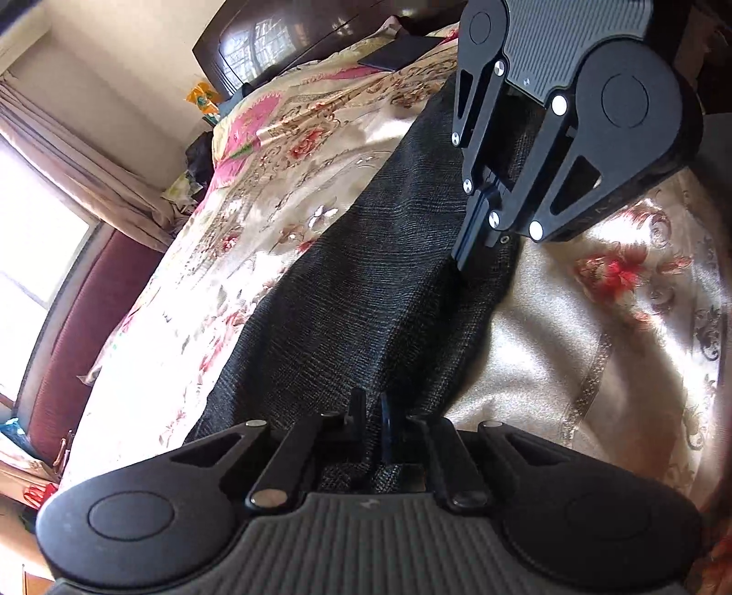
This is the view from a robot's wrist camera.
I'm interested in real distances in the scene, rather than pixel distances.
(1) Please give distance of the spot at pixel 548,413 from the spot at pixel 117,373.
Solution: It's about 0.980 metres.
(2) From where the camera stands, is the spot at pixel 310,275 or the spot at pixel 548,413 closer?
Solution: The nearer one is the spot at pixel 548,413.
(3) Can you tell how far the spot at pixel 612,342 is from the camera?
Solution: The depth is 0.125 metres.
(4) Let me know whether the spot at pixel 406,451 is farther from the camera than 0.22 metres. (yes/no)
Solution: No.
